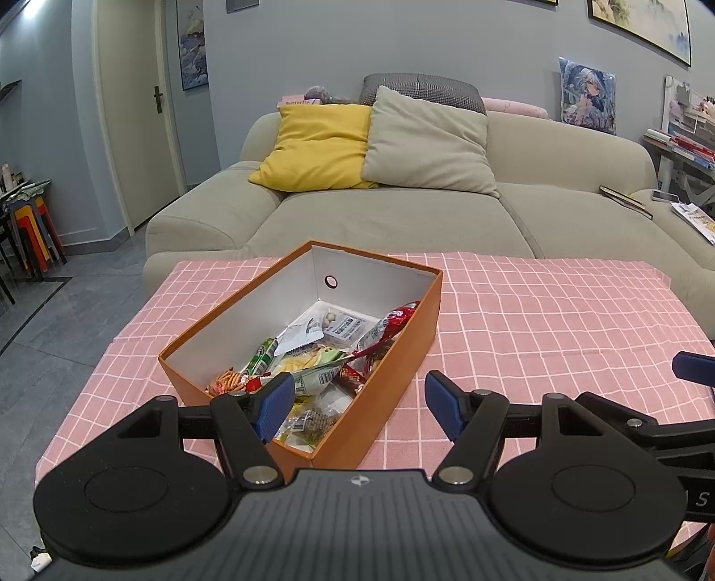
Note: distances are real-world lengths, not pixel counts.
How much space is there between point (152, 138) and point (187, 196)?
190.3 centimetres

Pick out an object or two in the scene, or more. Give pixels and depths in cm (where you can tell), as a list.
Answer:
- red wrapper (389, 324): 37.2 cm
- pink checked cloth (559, 322): 48.8 cm
- orange cardboard box (405, 358): 35.5 cm
- green-and-white stick pack (262, 355)
- beige sofa (402, 219): 82.0 cm
- yellow cushion (320, 148): 102.7 cm

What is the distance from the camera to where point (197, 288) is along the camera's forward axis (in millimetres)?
611

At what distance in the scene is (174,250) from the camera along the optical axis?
2.626 feet

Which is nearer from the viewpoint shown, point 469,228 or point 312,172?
point 469,228

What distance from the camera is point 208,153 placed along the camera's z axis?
2408 mm

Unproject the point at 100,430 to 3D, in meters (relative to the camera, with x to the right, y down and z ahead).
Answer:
(-0.364, 0.185, 0.336)

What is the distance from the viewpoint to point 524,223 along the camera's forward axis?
82.0cm

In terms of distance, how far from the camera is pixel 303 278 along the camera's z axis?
1.629 ft

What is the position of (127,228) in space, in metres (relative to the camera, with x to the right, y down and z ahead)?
(-1.646, -0.500, 1.914)

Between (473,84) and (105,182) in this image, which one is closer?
(473,84)

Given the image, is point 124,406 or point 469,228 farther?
point 469,228

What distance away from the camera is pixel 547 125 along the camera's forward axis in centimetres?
110.6

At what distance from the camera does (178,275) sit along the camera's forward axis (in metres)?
0.67

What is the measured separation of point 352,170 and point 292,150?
230mm

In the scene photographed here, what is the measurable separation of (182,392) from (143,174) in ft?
8.19

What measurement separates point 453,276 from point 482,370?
23.7cm

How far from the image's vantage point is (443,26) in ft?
3.37
